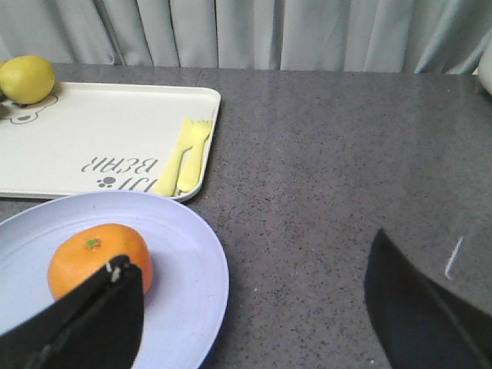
Operator: The orange at (86, 251): how far in front of the fingers, along the direction the hand points, in centimetres? No need to be exact.
Robot: 14
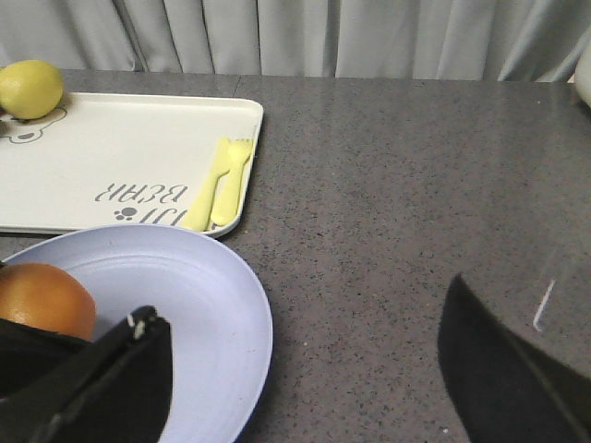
Operator: The orange at (42, 297): how far in front of the fingers, along the direction the hand points, in centimetres? No need to be exact.
Robot: 12
